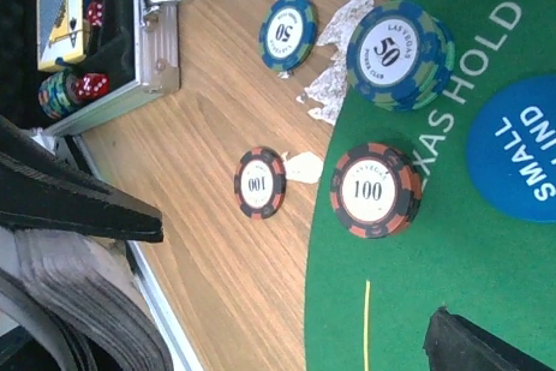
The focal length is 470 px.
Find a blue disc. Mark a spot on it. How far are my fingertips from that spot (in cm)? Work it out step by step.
Where the fingertips would meet: pixel (245, 343), depth ~ 9.6 cm
Blue disc: pixel (546, 138), depth ~ 15.1 cm
Forward = object depth - fingertip depth = 15.1 - 9.6 = 5.5 cm
Right of the fingertips ~ 9.8 cm
Down from the fingertips ~ -4.7 cm
Total distance = sqrt(forward**2 + right**2 + down**2) = sqrt(5.5**2 + 9.8**2 + (-4.7)**2) = 12.2 cm
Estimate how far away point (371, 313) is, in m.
0.206
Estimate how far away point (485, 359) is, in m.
0.072
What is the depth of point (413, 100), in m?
0.184
